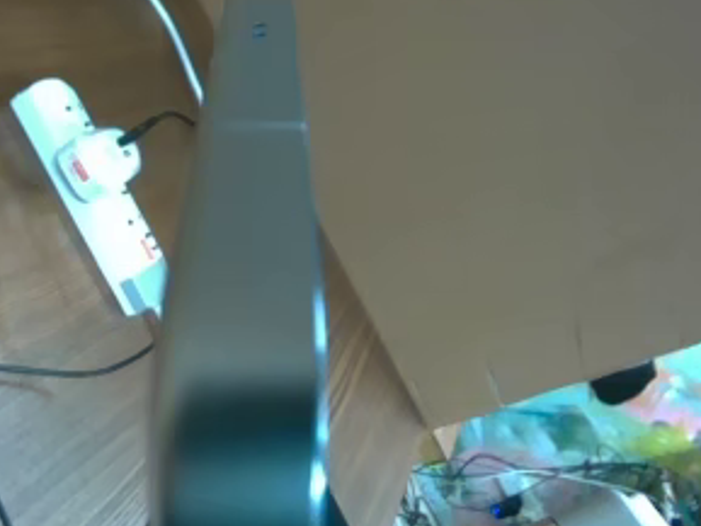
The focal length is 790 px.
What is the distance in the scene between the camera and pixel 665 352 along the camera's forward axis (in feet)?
3.13

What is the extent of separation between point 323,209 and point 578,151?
30.7 centimetres

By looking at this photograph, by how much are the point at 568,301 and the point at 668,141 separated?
21.2 cm

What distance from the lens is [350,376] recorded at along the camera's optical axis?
3.080 ft

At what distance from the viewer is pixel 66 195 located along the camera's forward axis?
2.016 feet

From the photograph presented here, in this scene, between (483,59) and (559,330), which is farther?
(559,330)

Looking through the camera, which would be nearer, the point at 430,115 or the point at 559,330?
the point at 430,115

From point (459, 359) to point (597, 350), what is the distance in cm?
16.4

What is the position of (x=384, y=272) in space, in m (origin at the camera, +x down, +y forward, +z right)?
(0.012, 1.011, 0.040)

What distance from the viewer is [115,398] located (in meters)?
0.59

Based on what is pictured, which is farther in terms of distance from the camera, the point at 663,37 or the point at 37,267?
the point at 663,37

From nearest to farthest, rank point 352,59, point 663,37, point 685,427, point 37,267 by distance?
point 37,267 → point 663,37 → point 352,59 → point 685,427

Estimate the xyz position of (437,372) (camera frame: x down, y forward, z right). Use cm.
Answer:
(14.1, 104.7, 11.0)

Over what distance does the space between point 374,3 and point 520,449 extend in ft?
6.56

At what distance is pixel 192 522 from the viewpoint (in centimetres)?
5.7

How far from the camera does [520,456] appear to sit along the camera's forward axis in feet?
8.57

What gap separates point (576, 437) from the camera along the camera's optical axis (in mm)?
2554

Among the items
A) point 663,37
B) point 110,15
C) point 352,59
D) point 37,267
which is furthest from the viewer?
point 352,59

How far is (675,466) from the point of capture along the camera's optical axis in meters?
2.47

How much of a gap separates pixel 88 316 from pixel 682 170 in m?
0.63

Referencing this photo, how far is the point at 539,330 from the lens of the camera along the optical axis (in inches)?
38.74

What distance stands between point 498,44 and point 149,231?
44.6 cm

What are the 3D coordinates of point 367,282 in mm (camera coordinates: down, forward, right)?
(24, 1022, 19)
